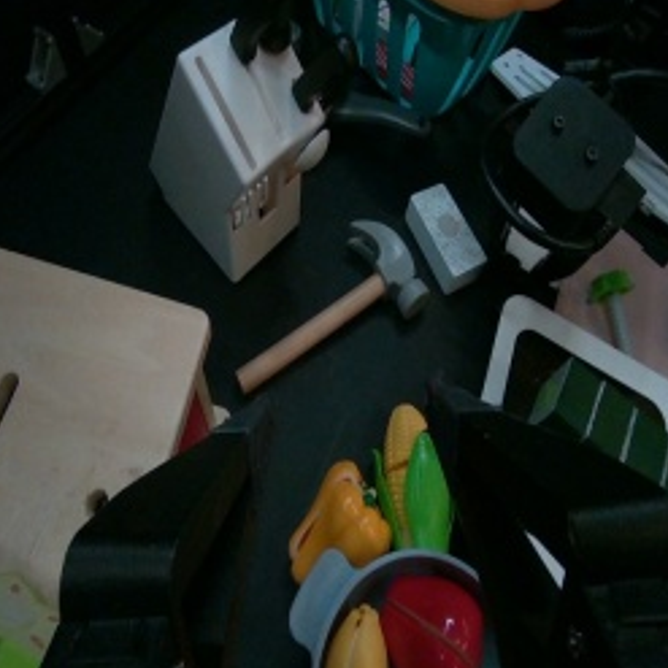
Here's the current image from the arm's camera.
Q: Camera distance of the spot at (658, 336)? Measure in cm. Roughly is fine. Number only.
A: 35
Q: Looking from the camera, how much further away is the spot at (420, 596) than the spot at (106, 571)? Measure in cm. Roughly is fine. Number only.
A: 13
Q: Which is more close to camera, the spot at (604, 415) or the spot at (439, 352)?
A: spot at (604, 415)
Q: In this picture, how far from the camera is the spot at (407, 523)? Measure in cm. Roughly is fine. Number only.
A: 22
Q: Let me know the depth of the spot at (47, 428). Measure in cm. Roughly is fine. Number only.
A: 17
